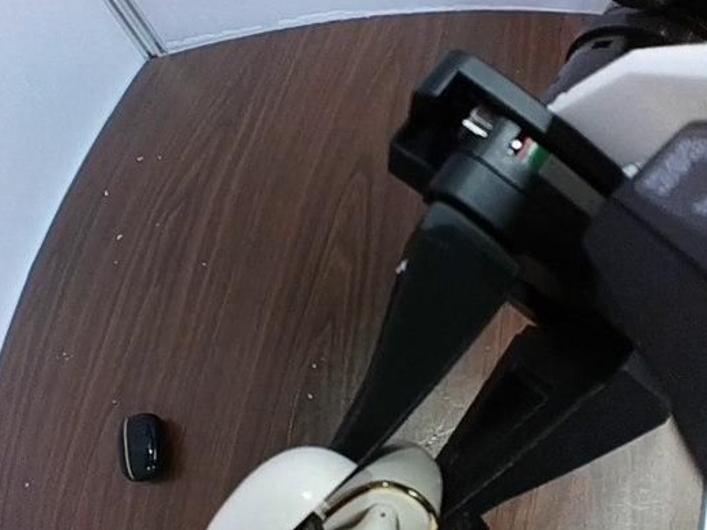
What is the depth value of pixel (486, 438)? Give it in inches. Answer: 4.1 inches
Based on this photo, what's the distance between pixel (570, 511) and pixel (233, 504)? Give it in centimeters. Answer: 23.2 centimeters
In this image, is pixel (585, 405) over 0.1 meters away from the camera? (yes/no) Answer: no
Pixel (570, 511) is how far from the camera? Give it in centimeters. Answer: 22.8 centimeters
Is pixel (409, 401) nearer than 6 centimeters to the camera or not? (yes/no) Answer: no
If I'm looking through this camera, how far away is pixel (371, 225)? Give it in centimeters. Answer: 36.6 centimeters
